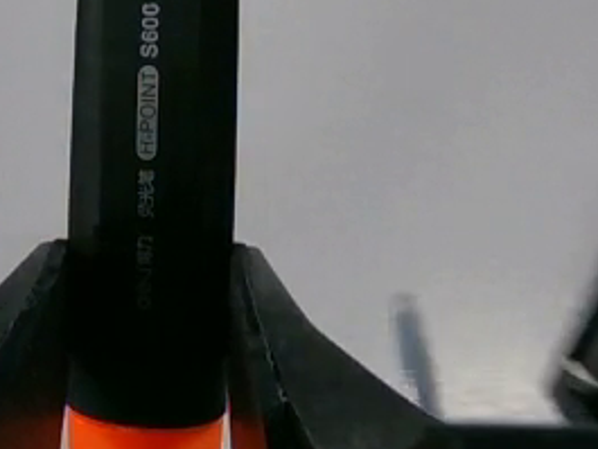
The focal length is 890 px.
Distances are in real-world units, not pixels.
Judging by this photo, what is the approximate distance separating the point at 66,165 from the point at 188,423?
463 mm

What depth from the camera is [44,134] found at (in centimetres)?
59.7

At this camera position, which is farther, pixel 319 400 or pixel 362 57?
pixel 362 57

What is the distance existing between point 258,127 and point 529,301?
0.17 m

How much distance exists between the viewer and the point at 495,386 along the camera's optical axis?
0.37 metres

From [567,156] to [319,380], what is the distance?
293mm

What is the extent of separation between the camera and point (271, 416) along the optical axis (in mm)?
82

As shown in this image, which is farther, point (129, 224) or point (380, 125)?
point (380, 125)

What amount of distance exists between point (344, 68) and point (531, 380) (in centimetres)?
16.8

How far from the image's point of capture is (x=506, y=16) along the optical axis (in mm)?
384

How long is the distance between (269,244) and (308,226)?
0.03 meters

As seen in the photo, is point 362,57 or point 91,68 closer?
point 91,68

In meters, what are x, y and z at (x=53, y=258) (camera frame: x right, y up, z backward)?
(-0.038, -0.005, -0.133)

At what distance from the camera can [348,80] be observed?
43.5 centimetres

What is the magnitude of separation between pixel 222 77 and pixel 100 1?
22 mm

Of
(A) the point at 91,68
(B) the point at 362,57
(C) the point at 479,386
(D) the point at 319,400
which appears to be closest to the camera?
(D) the point at 319,400

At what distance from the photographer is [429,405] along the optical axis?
0.39 meters

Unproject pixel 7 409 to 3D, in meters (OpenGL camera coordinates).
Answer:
(-0.029, -0.019, -0.088)

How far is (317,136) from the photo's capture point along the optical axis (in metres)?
0.44

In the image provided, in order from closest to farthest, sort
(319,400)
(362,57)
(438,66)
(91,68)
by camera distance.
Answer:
(319,400), (91,68), (438,66), (362,57)

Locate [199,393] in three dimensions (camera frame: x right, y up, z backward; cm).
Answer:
(-1.6, -2.6, -14.0)

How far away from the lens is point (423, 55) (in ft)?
1.34

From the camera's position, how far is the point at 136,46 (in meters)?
0.13
